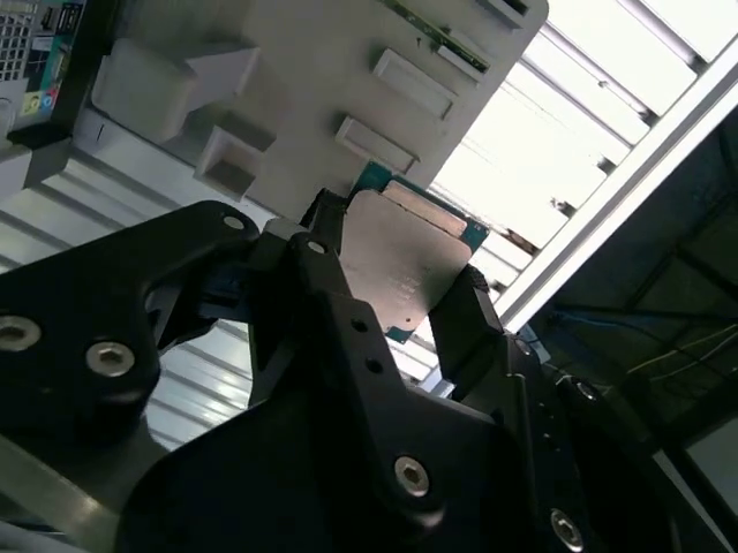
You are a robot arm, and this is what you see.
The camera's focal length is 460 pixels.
The straight-line distance between the surface at (427, 77) and the surface at (258, 221) is 6 inches.
Seen from the camera, the surface at (635, 376) lies at a depth of 56 inches.
From the viewpoint of this photo, the surface at (258, 221) is 14 inches away.
Of the surface at (587, 206) and the surface at (299, 462), the camera is farther from the surface at (587, 206).
From the surface at (368, 307) to the surface at (635, 376) it is 63 inches.
Relative to the camera, the surface at (368, 307) sits at a depth of 4 inches.
In camera coordinates, the surface at (427, 77) has a depth of 11 inches.
The vector from the surface at (587, 206) to the surface at (231, 459) has a length of 13 inches.
